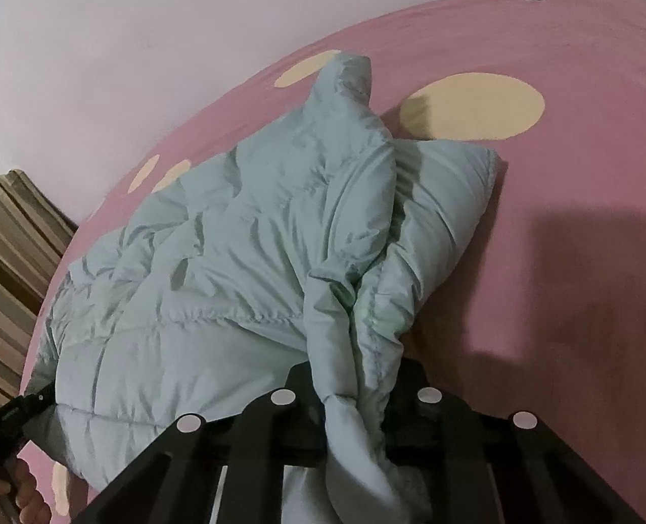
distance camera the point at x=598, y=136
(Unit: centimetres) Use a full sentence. The photo places the point at x=598, y=136 at a depth of 11.3 centimeters.
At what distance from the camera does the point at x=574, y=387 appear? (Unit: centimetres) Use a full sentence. The distance from the camera to the point at x=574, y=387 is 7.5 centimeters.
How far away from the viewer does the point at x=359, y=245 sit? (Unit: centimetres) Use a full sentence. The camera is separated from the point at x=359, y=245 by 10.9 centimeters.
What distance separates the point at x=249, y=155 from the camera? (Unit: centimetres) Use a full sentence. From the viewpoint of this photo, the point at x=249, y=155 is 22.0 centimeters away.
